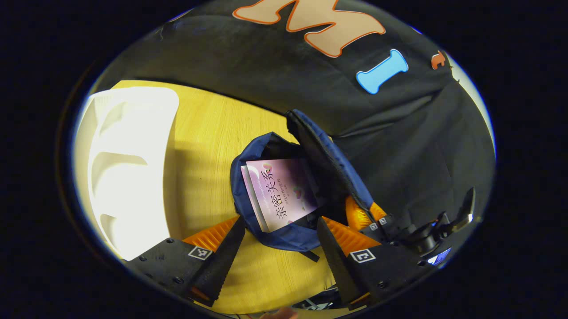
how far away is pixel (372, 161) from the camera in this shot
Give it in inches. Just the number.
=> 19.7
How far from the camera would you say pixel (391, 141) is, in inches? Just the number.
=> 16.3
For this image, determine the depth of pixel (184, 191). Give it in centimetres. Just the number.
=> 23.9
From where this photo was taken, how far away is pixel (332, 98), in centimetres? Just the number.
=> 35.6
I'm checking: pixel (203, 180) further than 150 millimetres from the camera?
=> yes
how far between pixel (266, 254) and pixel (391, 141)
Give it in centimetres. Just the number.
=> 57.5
